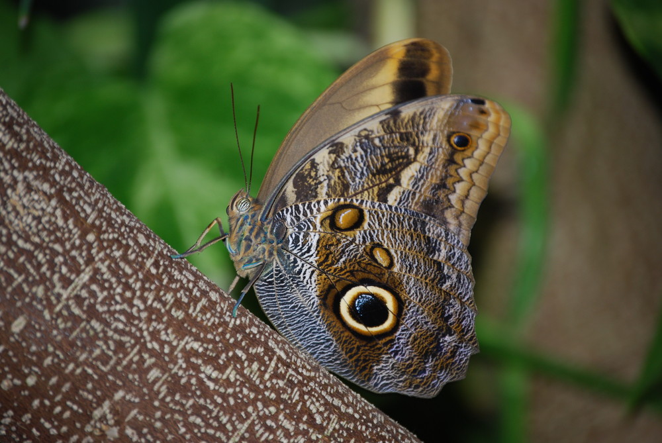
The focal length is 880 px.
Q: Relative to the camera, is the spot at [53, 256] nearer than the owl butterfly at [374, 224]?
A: Yes
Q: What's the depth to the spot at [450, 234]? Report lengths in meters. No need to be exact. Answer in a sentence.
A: The distance from the camera to the spot at [450, 234] is 0.23 m.
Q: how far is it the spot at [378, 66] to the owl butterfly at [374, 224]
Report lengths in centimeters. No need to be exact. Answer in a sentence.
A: The spot at [378, 66] and the owl butterfly at [374, 224] are 4 cm apart.
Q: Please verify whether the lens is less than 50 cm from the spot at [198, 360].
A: Yes
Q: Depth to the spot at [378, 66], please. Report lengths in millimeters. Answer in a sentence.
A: The spot at [378, 66] has a depth from the camera of 239 mm.
